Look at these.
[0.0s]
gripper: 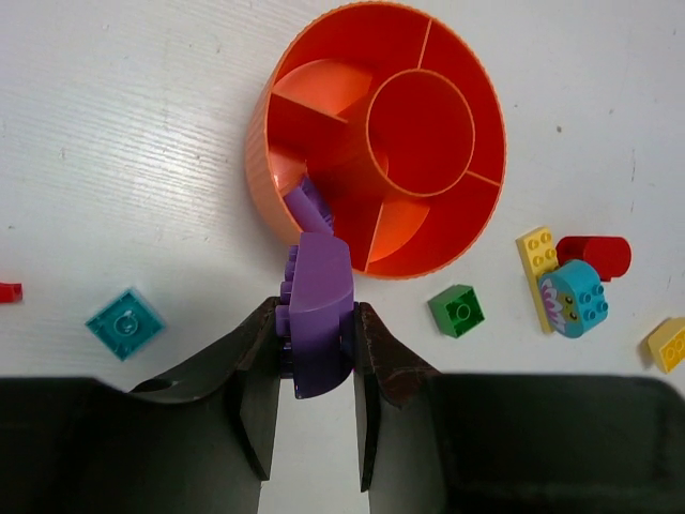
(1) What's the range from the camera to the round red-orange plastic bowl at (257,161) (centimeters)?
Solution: 22.1 cm from the camera.
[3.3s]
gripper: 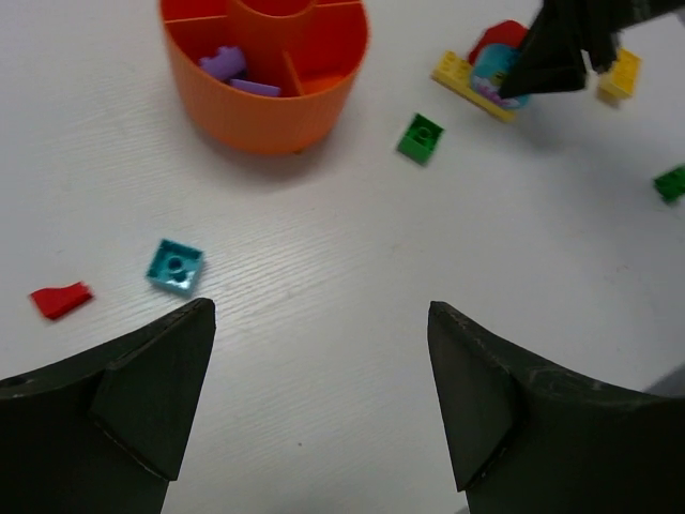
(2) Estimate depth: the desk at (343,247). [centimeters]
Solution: Looks like 35.9 cm.
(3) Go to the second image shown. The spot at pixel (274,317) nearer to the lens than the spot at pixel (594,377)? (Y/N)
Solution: Y.
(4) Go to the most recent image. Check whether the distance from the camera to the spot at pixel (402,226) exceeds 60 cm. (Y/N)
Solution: N.
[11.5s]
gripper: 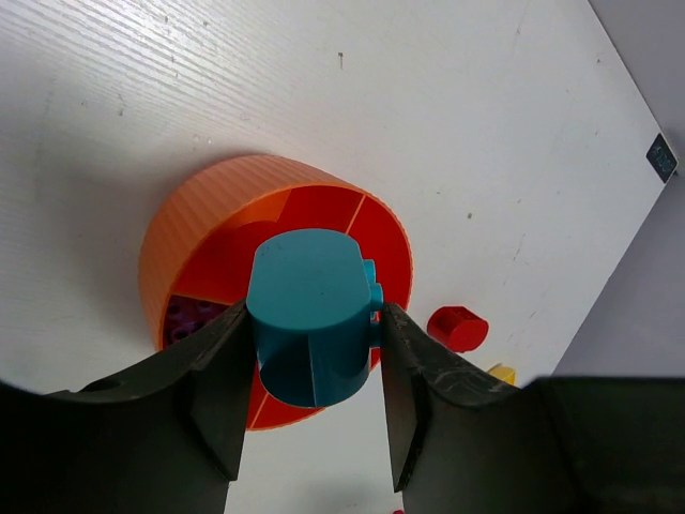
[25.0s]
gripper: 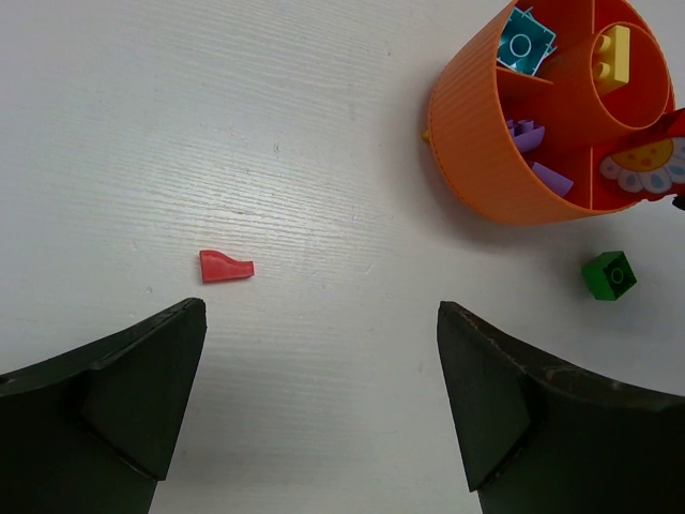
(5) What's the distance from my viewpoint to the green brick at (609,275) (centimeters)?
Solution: Its depth is about 35.6 cm.
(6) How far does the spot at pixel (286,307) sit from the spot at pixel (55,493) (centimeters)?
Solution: Best guess: 21.2 cm.
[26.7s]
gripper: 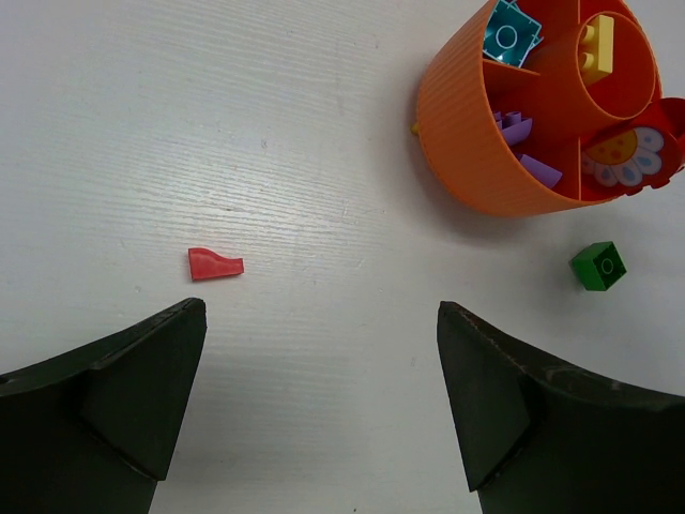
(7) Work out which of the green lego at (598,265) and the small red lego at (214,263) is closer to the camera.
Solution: The nearer one is the small red lego.
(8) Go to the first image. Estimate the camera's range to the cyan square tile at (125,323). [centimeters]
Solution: The cyan square tile at (125,323) sits about 25.6 cm away.
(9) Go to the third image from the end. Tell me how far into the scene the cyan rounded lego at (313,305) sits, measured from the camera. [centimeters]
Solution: 12.7 cm, roughly.
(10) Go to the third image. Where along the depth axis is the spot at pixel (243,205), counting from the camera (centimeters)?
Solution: Its depth is about 17.8 cm.
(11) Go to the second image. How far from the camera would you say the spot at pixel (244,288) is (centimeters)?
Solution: 33.0 cm.
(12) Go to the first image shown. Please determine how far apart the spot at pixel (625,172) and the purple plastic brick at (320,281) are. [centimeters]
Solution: About 43.3 cm, straight-line.
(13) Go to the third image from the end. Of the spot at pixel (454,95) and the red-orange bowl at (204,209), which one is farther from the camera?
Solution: The spot at pixel (454,95), it's more distant.
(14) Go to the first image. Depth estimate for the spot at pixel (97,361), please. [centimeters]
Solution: Maybe 26.7 cm.
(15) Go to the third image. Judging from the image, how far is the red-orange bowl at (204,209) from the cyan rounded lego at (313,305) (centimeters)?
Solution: About 8.9 cm.
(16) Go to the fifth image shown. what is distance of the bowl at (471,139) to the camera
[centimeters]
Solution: 25.0 cm, roughly.
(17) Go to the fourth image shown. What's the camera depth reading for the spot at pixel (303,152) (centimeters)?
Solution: Looks like 29.6 cm.
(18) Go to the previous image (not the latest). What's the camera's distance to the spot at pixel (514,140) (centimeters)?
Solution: Looks like 24.9 cm.
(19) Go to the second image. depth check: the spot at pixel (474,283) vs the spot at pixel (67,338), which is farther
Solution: Probably the spot at pixel (474,283).
